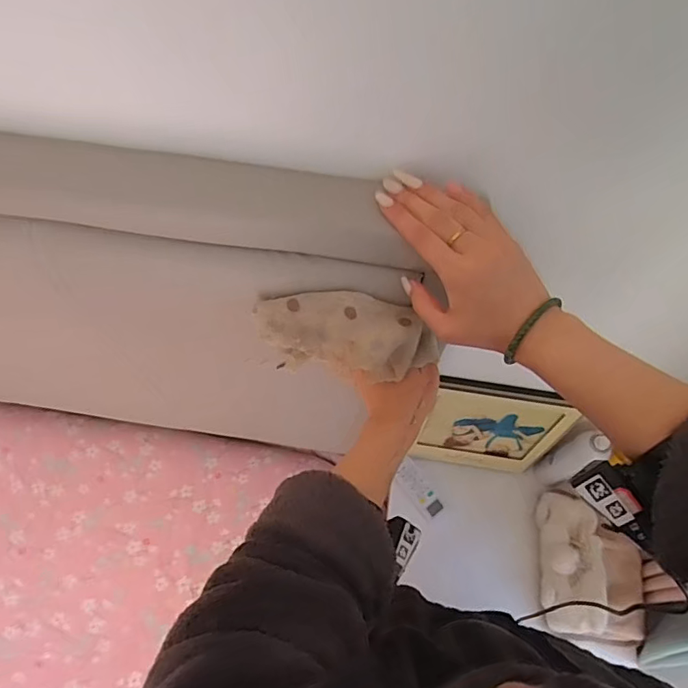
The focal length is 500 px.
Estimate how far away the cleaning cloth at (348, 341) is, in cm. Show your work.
Endpoints: (254, 320), (443, 347)
Actual span ≈ 18.1 cm
Span in the image = √((443 - 254)² + (347 - 320)²) = 191 px
Depth = focal length × actual span / span in the image = 500 × 18.1 / 191 = 47.4 cm
